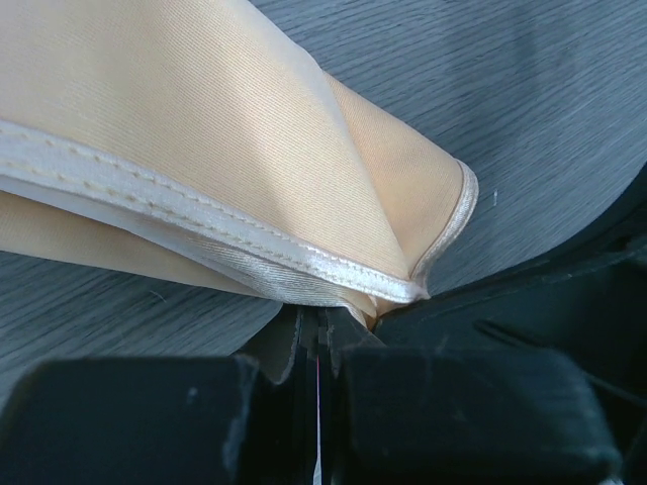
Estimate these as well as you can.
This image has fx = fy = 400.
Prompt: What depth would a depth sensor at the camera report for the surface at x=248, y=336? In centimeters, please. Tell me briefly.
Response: 14.8 centimetres from the camera.

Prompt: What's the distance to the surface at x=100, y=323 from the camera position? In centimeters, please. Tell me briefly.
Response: 12.0 centimetres, roughly.

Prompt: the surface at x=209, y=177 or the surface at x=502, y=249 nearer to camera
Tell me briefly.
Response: Looks like the surface at x=209, y=177.

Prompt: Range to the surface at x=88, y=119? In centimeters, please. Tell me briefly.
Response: It's about 9.3 centimetres away.

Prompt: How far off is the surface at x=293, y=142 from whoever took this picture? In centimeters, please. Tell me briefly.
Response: Close to 11.0 centimetres.

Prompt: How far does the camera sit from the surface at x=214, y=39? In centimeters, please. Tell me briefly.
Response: Roughly 10.0 centimetres.

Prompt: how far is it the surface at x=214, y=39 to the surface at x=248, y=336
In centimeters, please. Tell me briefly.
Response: It comes to 9.9 centimetres.

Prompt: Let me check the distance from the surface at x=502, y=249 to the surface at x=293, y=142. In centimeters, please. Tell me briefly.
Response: roughly 15.3 centimetres

